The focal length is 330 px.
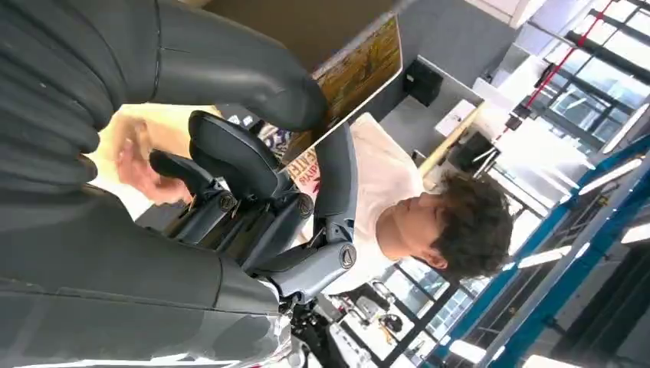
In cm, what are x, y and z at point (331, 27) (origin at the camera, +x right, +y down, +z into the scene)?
(0.6, -14.3, 29.9)

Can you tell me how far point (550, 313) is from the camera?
3.864 m

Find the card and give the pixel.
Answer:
(356, 72)

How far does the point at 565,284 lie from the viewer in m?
3.915

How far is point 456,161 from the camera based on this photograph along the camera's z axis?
3.043m

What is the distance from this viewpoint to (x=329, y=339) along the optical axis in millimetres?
1902

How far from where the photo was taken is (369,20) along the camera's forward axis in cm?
28.7

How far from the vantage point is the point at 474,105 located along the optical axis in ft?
9.128

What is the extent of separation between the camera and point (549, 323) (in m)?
3.820

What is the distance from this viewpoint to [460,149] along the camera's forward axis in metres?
3.044

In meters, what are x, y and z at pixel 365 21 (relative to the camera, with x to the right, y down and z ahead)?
(0.035, -0.144, 0.288)
